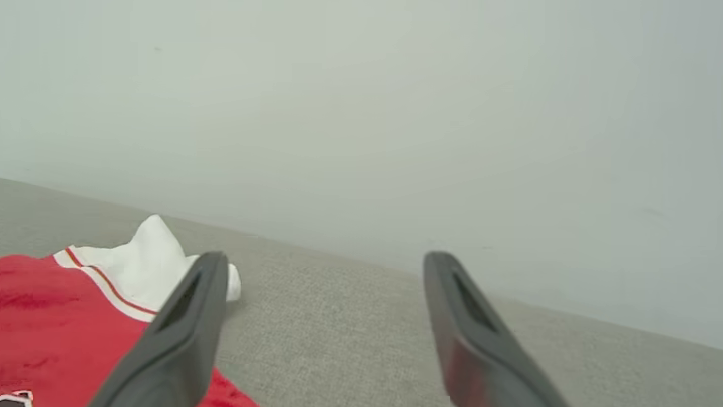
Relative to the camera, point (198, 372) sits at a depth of 83 mm.
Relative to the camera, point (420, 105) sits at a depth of 617 mm.
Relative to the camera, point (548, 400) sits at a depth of 70 mm.
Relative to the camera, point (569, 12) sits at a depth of 559 mm.
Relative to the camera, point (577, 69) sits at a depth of 572 mm.
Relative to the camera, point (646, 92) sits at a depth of 564 mm.
